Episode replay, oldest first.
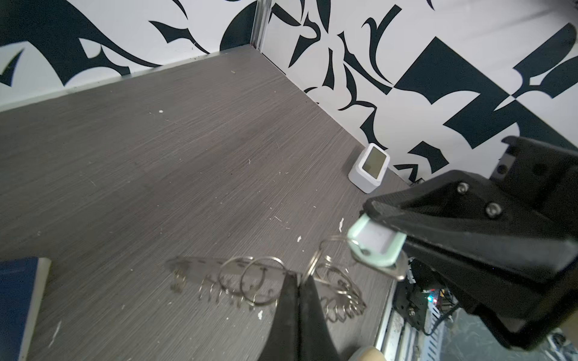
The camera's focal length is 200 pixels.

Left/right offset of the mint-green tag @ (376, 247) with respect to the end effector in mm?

41 mm to the right

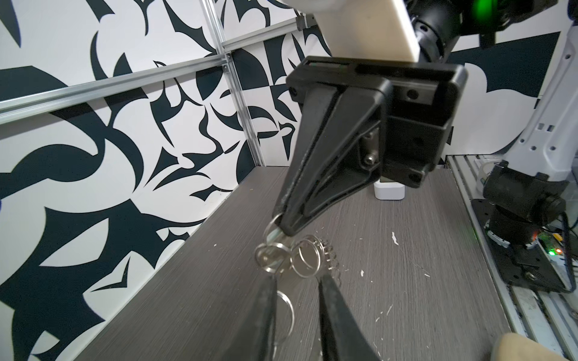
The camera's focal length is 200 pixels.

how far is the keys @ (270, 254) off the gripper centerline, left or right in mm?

13 mm to the left

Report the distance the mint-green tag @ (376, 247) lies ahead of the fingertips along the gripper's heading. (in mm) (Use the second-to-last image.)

13 mm

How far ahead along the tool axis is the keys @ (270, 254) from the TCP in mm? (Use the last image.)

20 mm

